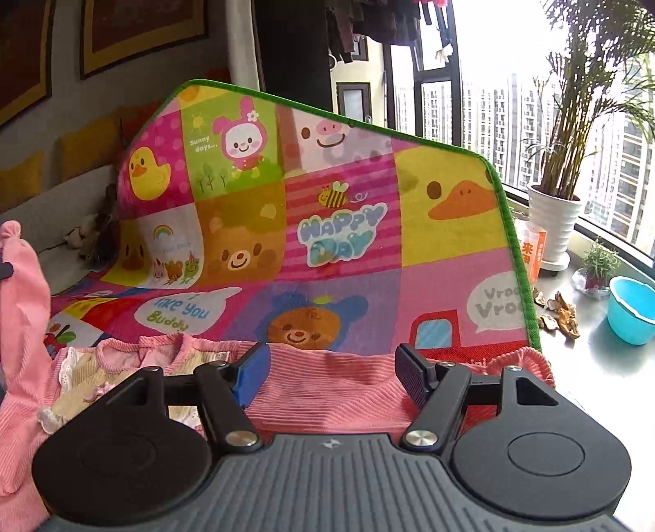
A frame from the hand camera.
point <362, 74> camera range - 2973 millimetres
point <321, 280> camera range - 425 millimetres
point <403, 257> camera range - 377 millimetres
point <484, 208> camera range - 346 millimetres
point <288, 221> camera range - 511 millimetres
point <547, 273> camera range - 1338 millimetres
